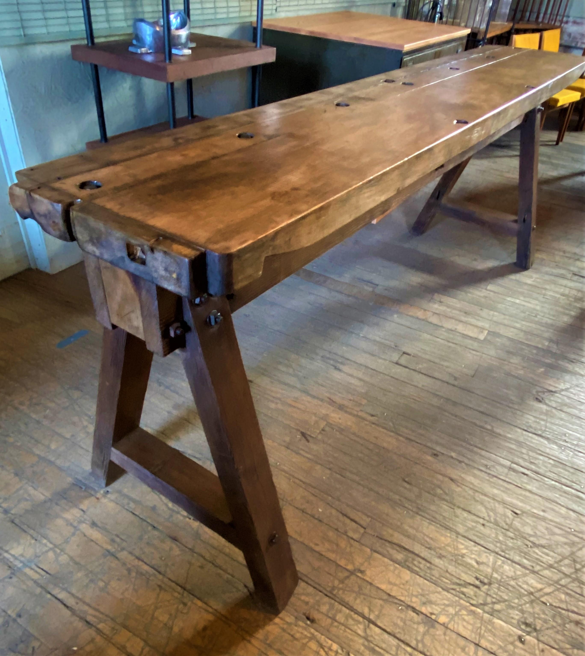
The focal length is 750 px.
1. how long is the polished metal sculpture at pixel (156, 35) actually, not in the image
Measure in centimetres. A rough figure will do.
23 cm
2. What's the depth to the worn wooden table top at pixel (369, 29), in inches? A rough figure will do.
153 in
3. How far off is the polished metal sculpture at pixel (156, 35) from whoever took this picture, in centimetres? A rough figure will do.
288 cm
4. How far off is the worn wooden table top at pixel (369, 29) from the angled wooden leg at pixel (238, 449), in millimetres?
2865 mm
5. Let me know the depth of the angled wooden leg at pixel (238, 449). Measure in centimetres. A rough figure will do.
175 cm
